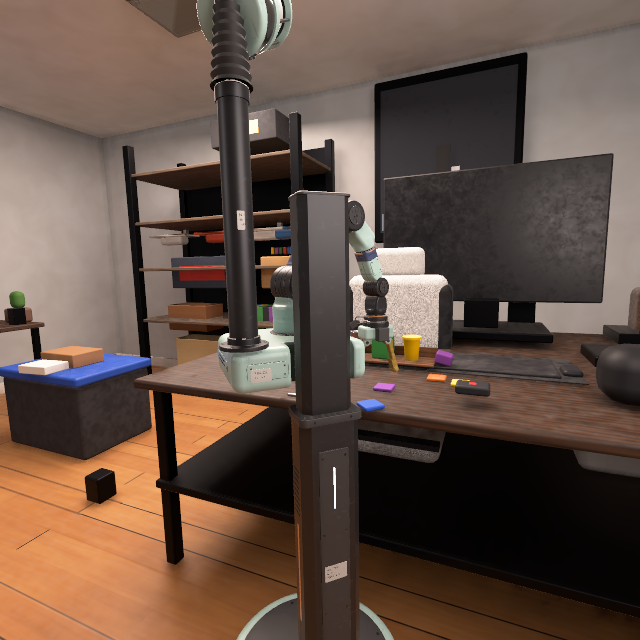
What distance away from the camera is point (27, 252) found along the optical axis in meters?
3.948

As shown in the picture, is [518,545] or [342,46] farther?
[342,46]

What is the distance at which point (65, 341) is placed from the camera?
4335 millimetres

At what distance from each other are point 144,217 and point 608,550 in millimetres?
4849

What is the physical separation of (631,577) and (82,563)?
1815 mm

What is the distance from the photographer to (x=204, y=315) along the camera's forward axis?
354.5 centimetres

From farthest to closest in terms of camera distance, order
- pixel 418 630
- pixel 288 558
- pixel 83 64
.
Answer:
pixel 83 64 → pixel 288 558 → pixel 418 630

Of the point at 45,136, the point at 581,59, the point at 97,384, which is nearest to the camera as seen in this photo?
the point at 97,384

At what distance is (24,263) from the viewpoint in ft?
12.881

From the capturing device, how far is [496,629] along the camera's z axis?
3.973 ft

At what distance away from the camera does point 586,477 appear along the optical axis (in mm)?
1414

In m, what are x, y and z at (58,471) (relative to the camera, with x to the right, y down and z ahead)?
(-1.496, 0.867, 2.230)

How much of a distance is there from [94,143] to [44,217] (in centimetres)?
113.2

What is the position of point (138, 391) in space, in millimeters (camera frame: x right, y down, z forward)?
(-1244, 490, 2673)

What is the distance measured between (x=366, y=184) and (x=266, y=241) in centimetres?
108.1

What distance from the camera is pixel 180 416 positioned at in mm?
3026

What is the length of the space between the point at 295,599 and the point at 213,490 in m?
0.458

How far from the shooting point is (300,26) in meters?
2.571

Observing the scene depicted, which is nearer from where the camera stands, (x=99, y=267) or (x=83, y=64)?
(x=83, y=64)

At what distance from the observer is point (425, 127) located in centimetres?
309.4

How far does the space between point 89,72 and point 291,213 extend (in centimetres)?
348.9

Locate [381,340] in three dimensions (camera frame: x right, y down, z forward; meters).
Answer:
(0.159, 0.053, 1.005)

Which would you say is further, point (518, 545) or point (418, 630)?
point (418, 630)
